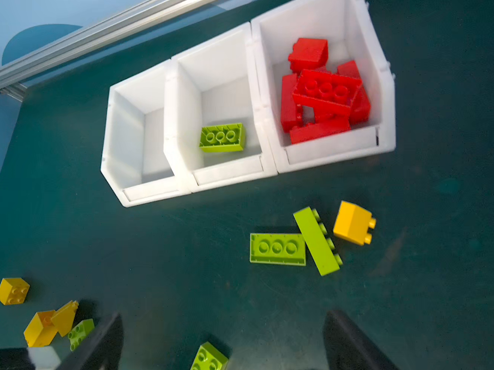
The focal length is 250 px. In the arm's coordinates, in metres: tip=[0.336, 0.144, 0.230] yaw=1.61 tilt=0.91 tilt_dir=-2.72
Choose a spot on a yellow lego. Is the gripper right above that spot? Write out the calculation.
Yellow lego: pixel (355, 220)
Spot straight below the gripper: (301, 307)
Error right in the picture ≈ 0.065 m
Error up in the picture ≈ 0.080 m
Picture right, in the arm's axes = (cos(yaw), sin(yaw)) = (cos(1.61), sin(1.61)) = (-0.039, 0.999)
Picture up, in the arm's axes = (-sin(yaw), cos(yaw)) = (-0.999, -0.039)
Move = error right · picture right + error up · picture up = 0.065 · (-0.039, 0.999) + 0.080 · (-0.999, -0.039) = (-0.082, 0.062) m
Goal = tip + move = (0.336, 0.144) + (-0.082, 0.062) = (0.254, 0.206) m
Length of the move = √((-0.082)² + 0.062²) = 0.103 m
Lined up (within 0.02 m)? 0.103 ≥ 0.02, so no
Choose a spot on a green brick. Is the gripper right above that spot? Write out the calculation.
Green brick: pixel (210, 361)
Spot straight below the gripper: (301, 307)
Error right in the picture ≈ -0.102 m
Error up in the picture ≈ -0.055 m
Picture right, in the arm's axes = (cos(yaw), sin(yaw)) = (cos(1.61), sin(1.61)) = (-0.039, 0.999)
Picture up, in the arm's axes = (-sin(yaw), cos(yaw)) = (-0.999, -0.039)
Move = error right · picture right + error up · picture up = -0.102 · (-0.039, 0.999) + (-0.055) · (-0.999, -0.039) = (0.059, -0.100) m
Goal = tip + move = (0.336, 0.144) + (0.059, -0.100) = (0.395, 0.044) m
Length of the move = √(0.059² + (-0.100)²) = 0.116 m
Lined up (within 0.02 m)? 0.116 ≥ 0.02, so no
